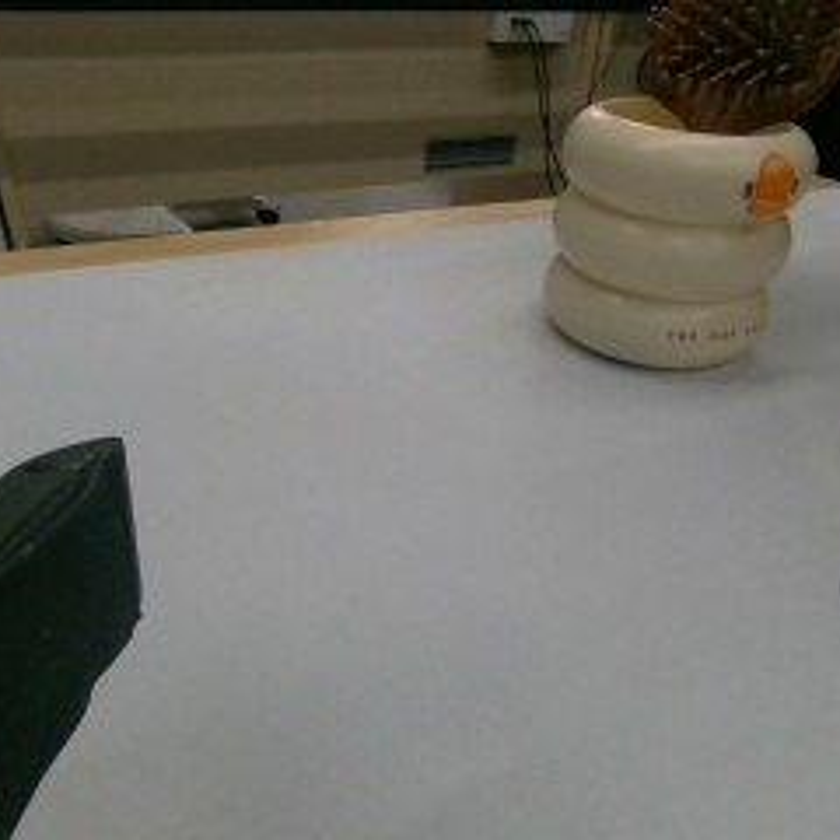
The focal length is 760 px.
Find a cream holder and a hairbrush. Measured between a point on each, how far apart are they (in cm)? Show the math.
Cream holder: at (677, 201), depth ≈ 28.8 cm
Hairbrush: at (747, 54), depth ≈ 30.3 cm
Offset across the image ≈ 7.3 cm
Depth offset = 30.3 − 28.8 = 1.5 cm
Total distance = √(offset across the image² + depth offset²) = √(7.3² + 1.5²) = 7.5 cm
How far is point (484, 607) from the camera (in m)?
0.211
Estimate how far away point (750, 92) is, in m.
0.306
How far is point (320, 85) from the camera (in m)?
1.411
